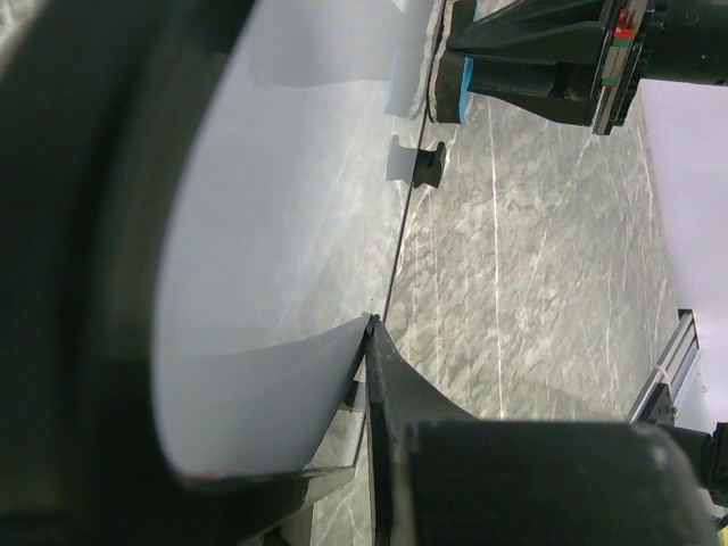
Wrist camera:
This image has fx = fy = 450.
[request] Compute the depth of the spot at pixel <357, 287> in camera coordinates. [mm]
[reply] Maybe 250 mm.
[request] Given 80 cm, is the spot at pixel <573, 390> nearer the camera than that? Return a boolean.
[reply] True
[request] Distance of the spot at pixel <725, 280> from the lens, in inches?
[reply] That's 26.3 in.
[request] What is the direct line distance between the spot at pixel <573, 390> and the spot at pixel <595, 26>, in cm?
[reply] roughly 34.3 cm
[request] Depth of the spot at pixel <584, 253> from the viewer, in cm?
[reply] Around 46.6 cm.
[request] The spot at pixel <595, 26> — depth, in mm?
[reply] Roughly 206 mm.
